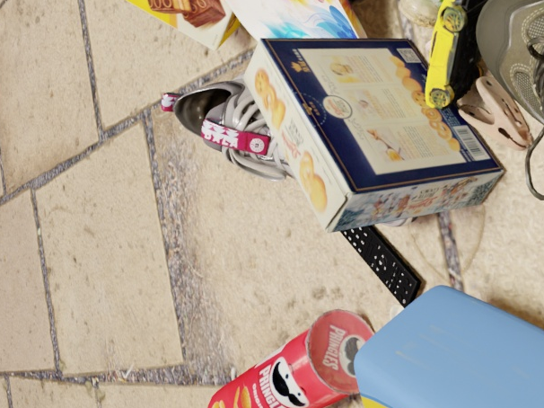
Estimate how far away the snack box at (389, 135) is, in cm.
59.3
